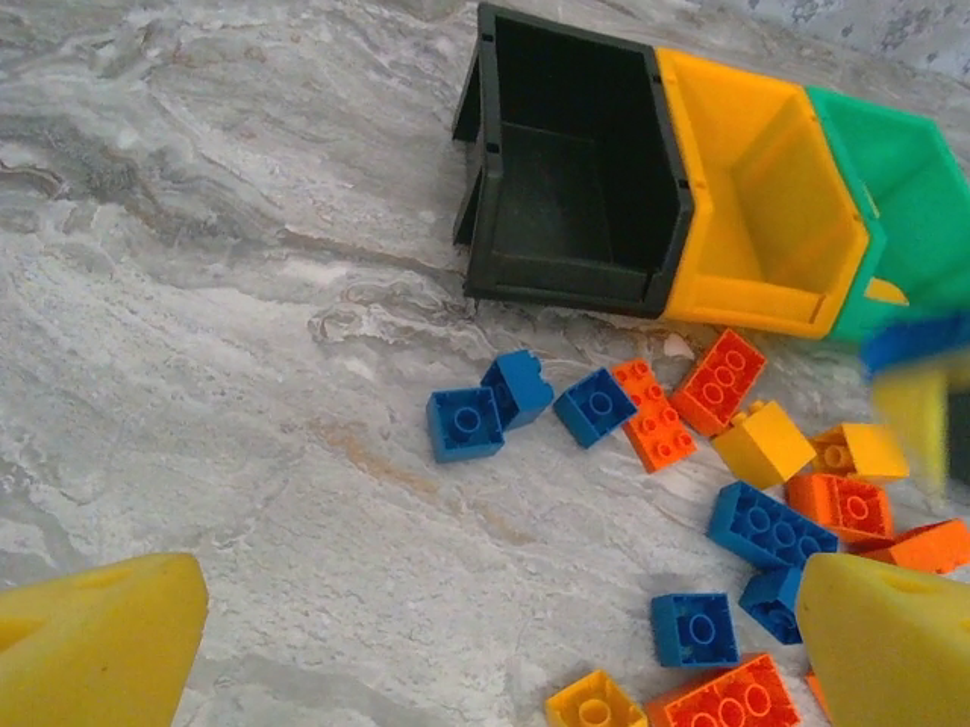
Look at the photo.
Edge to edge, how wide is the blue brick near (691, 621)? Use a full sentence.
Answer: Width-wise, the blue brick near (691, 621) comes in at 0.037 m.
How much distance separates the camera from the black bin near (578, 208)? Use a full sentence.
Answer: The camera sees the black bin near (578, 208) at a depth of 0.410 m.
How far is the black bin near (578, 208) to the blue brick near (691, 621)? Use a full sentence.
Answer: The 3D distance between the black bin near (578, 208) and the blue brick near (691, 621) comes to 0.266 m.
